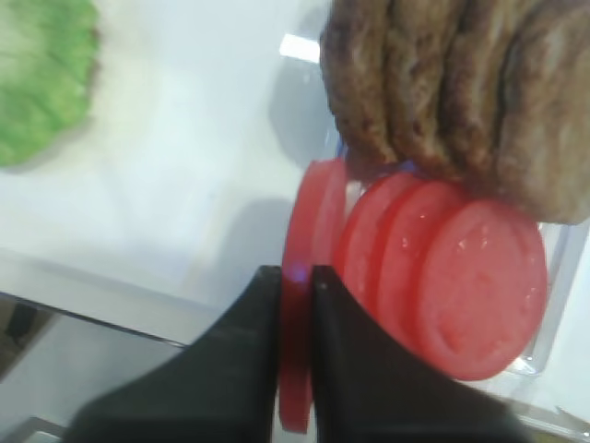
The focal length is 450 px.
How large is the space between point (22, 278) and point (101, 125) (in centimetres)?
8.9

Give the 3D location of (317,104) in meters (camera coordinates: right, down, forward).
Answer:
(0.010, -0.051, 0.222)

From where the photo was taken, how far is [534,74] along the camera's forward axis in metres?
0.150

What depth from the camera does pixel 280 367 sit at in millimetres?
111

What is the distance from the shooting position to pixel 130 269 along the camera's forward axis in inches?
9.45

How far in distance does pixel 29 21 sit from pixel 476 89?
19.8 cm

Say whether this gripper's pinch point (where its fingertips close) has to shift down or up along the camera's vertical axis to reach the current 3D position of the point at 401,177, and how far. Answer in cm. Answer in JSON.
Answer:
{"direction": "up", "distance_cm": 3.7}

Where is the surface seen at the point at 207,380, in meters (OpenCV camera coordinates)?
(-0.013, 0.025, 0.064)

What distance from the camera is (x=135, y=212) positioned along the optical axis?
23.7 cm

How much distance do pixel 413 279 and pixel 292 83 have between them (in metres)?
0.110

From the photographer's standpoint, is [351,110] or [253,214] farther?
[253,214]

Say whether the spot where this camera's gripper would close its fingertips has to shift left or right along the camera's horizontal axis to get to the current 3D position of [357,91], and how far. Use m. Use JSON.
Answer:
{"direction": "right", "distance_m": 0.021}

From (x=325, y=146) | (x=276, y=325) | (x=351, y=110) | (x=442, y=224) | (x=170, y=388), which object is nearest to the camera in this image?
(x=170, y=388)

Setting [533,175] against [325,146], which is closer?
[533,175]

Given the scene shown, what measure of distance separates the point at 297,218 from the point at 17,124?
0.170m

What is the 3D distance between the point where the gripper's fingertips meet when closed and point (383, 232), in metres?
0.067

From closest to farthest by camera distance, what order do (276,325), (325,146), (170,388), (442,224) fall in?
(170,388) < (276,325) < (442,224) < (325,146)

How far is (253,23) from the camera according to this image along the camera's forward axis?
0.221 meters

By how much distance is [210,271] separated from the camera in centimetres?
23.6

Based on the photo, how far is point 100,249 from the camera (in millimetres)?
240

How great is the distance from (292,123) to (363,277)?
0.088 m

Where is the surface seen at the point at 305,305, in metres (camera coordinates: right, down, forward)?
(0.002, 0.024, 0.109)

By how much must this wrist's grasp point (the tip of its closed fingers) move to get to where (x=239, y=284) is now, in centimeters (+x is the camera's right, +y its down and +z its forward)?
(-3.0, 1.5, 11.3)

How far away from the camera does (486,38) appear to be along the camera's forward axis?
0.495ft

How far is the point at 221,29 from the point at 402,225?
0.131m

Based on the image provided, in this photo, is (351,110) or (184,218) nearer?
(351,110)

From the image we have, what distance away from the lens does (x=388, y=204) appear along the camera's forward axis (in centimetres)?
18.2
